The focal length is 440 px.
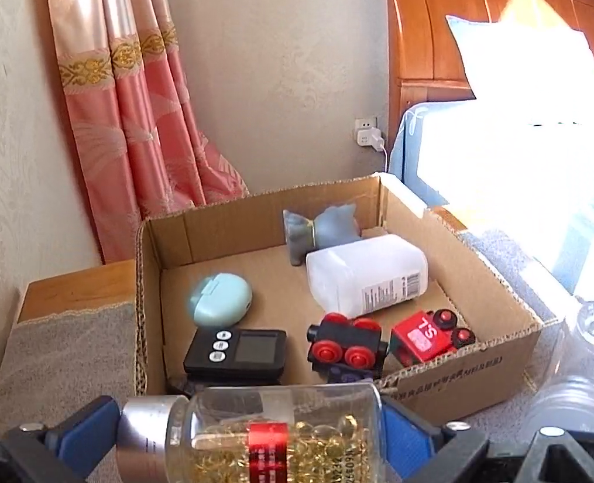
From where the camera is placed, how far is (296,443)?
4.67 inches

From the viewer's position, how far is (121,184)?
81.3 centimetres

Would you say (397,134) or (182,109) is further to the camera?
(397,134)

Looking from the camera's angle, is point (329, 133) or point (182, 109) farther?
point (329, 133)

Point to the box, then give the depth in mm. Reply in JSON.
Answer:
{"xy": [474, 380], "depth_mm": 245}

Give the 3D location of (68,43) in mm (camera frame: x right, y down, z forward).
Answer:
(-391, -370, 647)

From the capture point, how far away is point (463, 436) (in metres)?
0.090

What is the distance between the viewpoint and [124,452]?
115 mm

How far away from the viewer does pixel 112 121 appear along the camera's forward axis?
0.746m

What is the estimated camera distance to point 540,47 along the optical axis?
127.2 cm

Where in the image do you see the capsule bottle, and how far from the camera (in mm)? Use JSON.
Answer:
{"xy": [257, 447], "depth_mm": 118}

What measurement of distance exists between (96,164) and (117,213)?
0.381ft

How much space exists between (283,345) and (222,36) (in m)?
1.198

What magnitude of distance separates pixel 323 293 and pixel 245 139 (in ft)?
3.802

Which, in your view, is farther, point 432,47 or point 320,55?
point 320,55

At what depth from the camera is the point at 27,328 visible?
0.364 m

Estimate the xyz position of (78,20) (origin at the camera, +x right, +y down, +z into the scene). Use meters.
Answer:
(-0.364, -0.404, 0.627)

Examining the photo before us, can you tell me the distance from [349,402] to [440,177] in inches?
45.57

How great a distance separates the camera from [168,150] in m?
0.999
